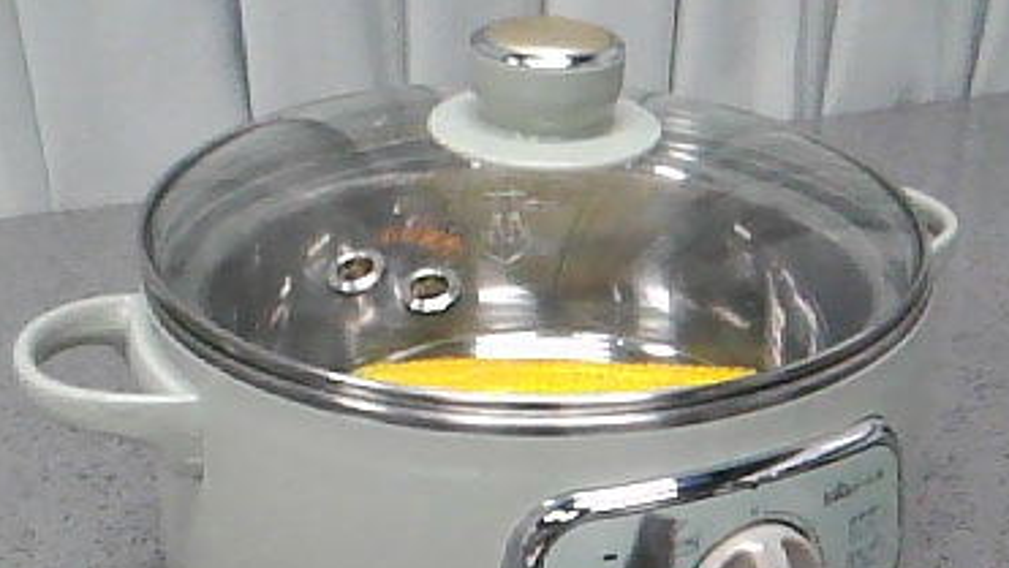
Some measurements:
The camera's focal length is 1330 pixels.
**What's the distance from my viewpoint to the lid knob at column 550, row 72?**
37 cm.

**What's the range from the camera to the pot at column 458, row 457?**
32 cm.

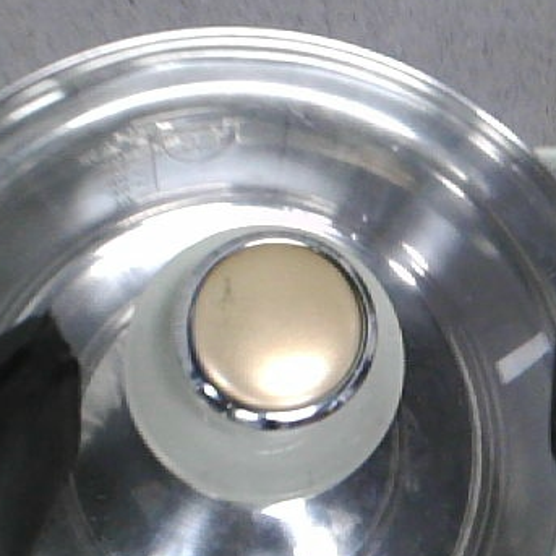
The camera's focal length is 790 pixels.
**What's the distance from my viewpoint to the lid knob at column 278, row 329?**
17 cm.

